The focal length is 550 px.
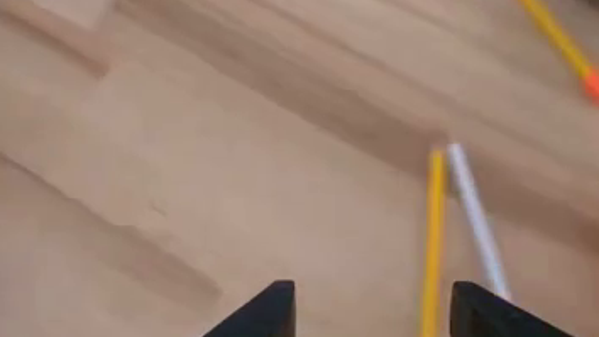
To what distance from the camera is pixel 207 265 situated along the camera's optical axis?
0.319 m

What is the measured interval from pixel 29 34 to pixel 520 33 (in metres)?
0.310

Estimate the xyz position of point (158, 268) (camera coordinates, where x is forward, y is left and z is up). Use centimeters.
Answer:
(32.3, 8.2, -5.9)

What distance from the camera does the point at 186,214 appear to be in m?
0.328

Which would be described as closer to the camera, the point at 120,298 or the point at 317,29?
the point at 120,298

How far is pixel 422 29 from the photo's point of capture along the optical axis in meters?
0.335

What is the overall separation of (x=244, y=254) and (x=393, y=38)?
157 millimetres

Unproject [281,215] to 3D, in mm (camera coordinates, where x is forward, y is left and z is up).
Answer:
(320, 10, -28)

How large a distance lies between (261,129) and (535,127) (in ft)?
0.525

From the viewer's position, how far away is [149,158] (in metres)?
0.340

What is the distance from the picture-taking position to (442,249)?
302 millimetres

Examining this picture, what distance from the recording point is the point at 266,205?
0.322 m

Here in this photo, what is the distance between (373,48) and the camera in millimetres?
336

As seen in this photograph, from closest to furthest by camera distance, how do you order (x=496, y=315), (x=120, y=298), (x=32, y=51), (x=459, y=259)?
(x=496, y=315), (x=459, y=259), (x=120, y=298), (x=32, y=51)

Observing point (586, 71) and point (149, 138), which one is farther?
point (149, 138)

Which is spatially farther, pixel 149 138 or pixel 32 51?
pixel 32 51

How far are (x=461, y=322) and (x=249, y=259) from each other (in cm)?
22.6

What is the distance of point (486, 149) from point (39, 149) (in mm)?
272

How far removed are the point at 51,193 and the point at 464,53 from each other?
0.867 feet

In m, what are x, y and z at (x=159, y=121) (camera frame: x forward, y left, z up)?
(0.345, 0.085, 0.029)

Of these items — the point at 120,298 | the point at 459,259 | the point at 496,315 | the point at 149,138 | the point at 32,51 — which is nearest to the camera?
the point at 496,315

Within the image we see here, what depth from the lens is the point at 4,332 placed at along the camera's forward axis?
12.88 inches

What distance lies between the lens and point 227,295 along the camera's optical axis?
0.314m
